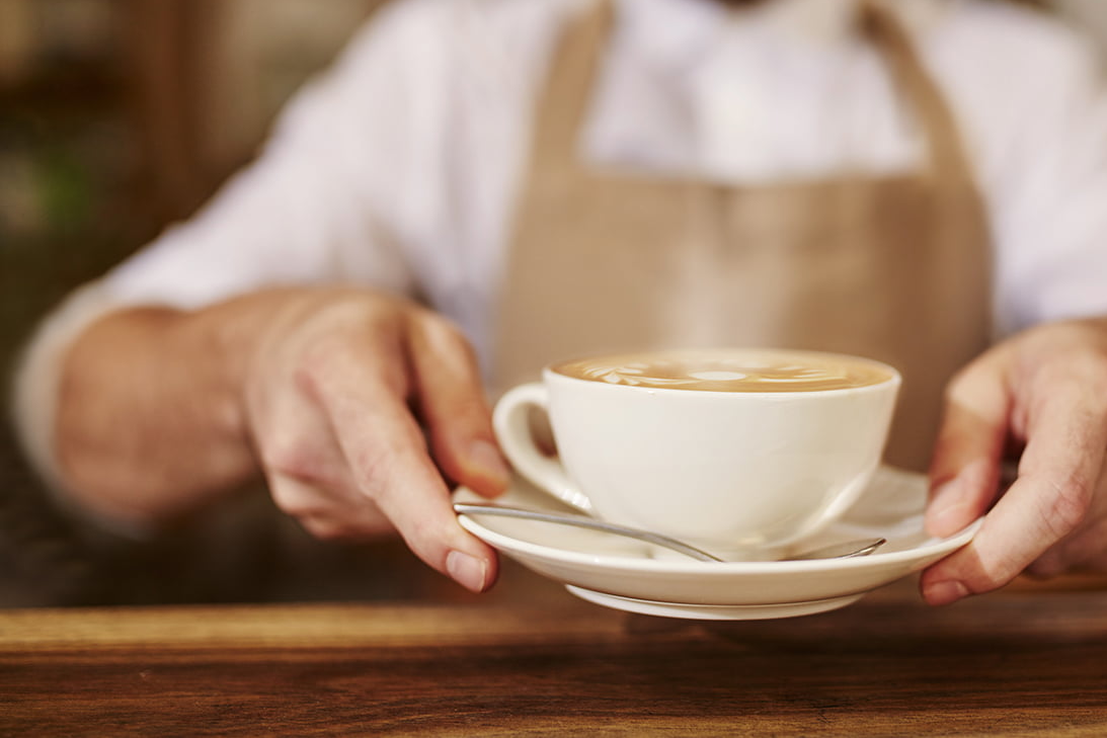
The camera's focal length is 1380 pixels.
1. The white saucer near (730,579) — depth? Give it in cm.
36.4cm
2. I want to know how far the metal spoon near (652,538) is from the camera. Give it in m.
0.408m
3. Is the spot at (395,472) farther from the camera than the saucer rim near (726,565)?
yes
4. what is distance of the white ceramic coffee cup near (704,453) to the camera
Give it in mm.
398mm
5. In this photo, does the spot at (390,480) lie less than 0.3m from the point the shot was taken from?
no
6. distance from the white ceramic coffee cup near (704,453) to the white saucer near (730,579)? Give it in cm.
4.7cm
